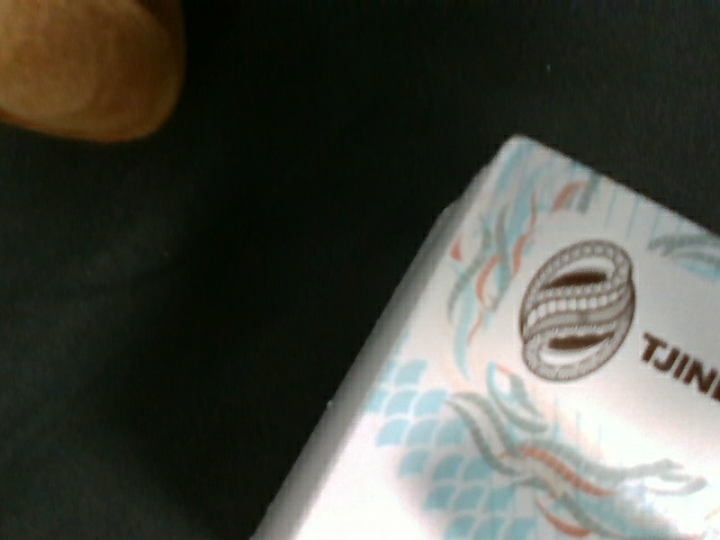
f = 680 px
[request] Determine whether the spot at pixel (115, 260) is positioned farther from the camera than the small brown toy at pixel (84, 62). Reply YES or NO.
[reply] YES
[request] Looking at this photo, what's the depth of the spot at pixel (324, 240)? Roughly is fine.
[reply] 184 mm
[request] Under 40 mm from the camera, the spot at pixel (488, 381)? Reply YES or NO.
[reply] NO
[request] What's the camera's distance to the spot at pixel (34, 468)? Roughly is fine.
[reply] 186 mm
[request] Quick one: depth of the spot at pixel (596, 236)? Roughly is fine.
[reply] 90 mm
[request] Taking depth into account, what's the distance between the spot at pixel (488, 381) and the small brown toy at pixel (84, 62)? Roughly is fine.
[reply] 89 mm
